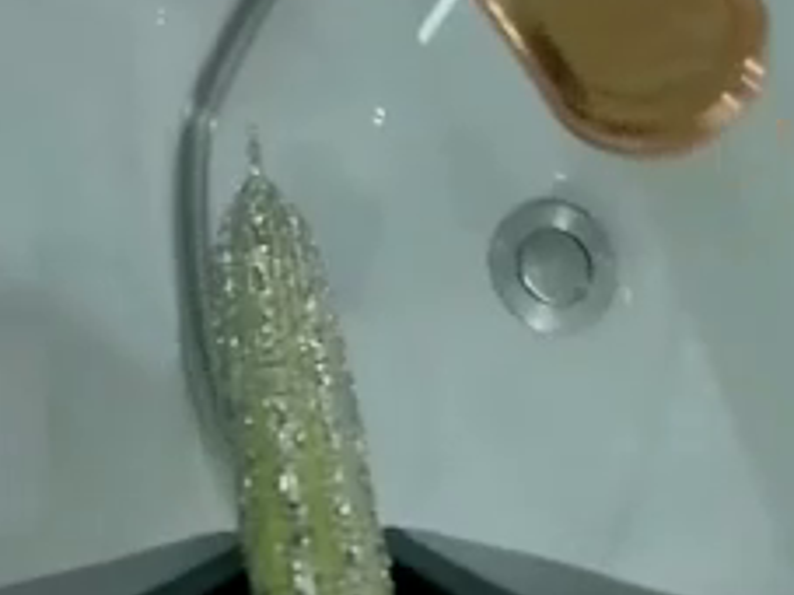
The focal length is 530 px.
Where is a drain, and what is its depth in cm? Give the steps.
Pixel: (550, 260)
Edges: (533, 201), (569, 329)
Size in the image = sqrt((569 - 533)^2 + (329 - 201)^2) = 133 px
Real size ≈ 5.9 cm
Depth = focal length * real size / size in the image = 530 * 5.9 / 133 = 23.5 cm
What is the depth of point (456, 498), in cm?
22.5
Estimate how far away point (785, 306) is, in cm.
19.6
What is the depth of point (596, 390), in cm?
21.8
